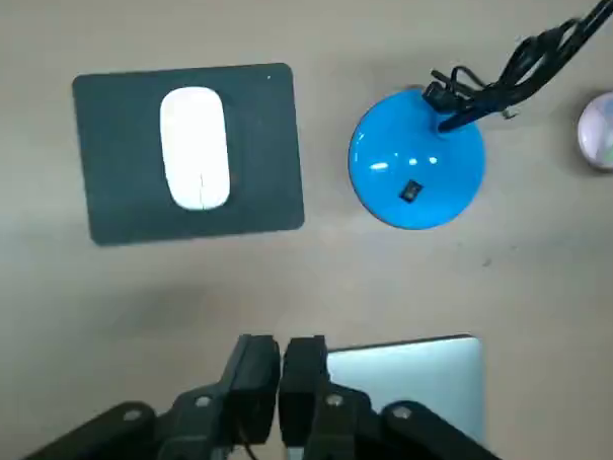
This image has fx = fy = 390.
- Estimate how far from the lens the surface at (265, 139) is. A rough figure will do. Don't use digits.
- Three hundred eighty-four millimetres
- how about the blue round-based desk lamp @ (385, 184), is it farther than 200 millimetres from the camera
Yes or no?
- Yes
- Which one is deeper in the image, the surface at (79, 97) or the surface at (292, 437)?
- The surface at (79, 97)
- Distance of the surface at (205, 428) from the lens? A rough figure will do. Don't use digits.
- Eighty-seven millimetres
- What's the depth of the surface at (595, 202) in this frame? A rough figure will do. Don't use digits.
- Four hundred twenty millimetres
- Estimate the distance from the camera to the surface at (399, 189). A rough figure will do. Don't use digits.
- Three hundred ninety millimetres
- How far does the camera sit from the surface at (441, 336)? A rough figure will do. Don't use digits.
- Four hundred fourteen millimetres
